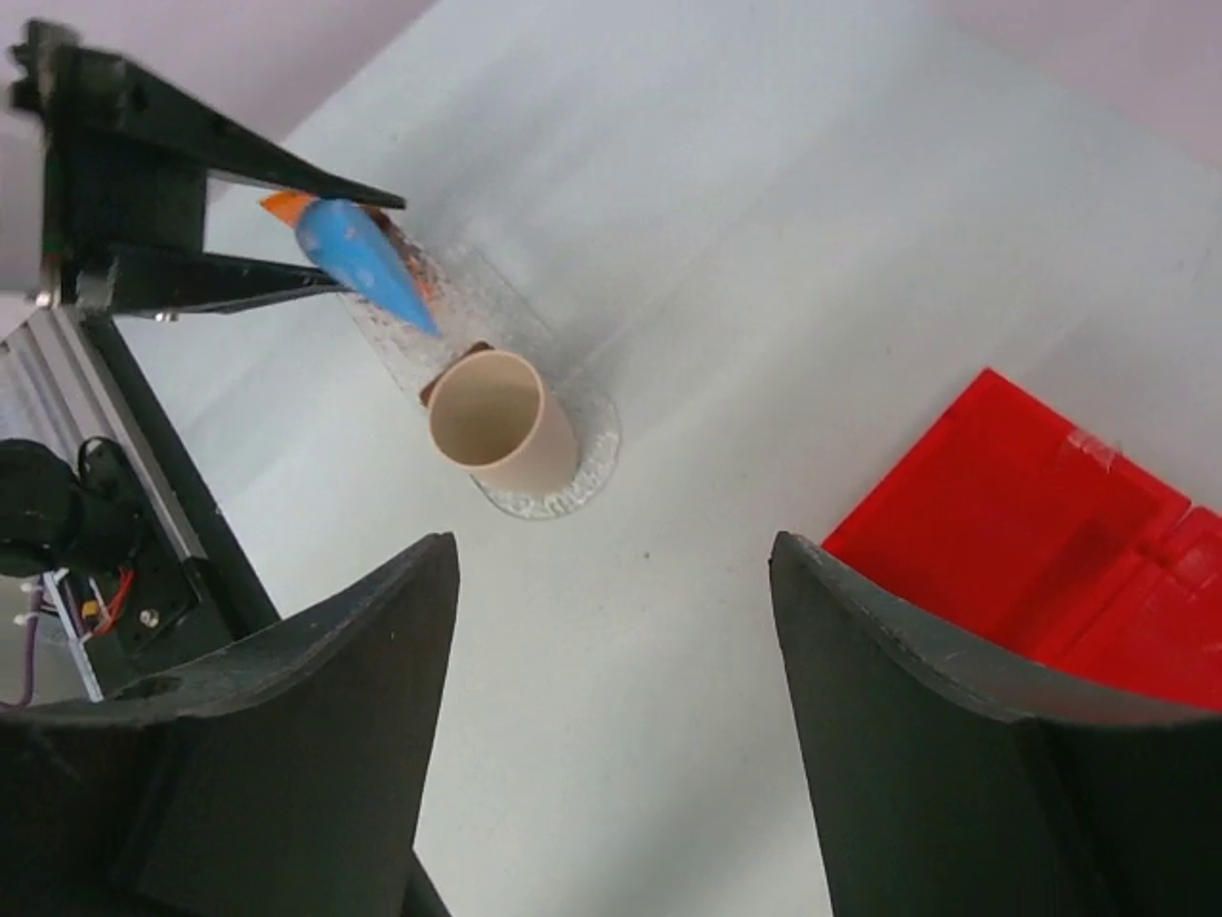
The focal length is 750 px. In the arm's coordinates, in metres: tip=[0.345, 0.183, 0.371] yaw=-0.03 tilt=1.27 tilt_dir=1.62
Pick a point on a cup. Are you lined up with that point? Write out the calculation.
Cup: pixel (499, 421)
Spot straight below the gripper: (759, 687)
Error right in the picture ≈ -0.163 m
Error up in the picture ≈ 0.180 m
Picture right, in the arm's axes = (cos(yaw), sin(yaw)) = (cos(-0.03), sin(-0.03)) = (1.000, -0.030)
Picture up, in the arm's axes = (-sin(yaw), cos(yaw)) = (0.030, 1.000)
Move = error right · picture right + error up · picture up = -0.163 · (1.000, -0.030) + 0.180 · (0.030, 1.000) = (-0.158, 0.185) m
Target = tip + move = (0.345, 0.183) + (-0.158, 0.185) = (0.187, 0.368) m
Distance to move = √((-0.158)² + 0.185²) = 0.243 m
Lined up (within 0.02 m)? 0.243 ≥ 0.02, so no
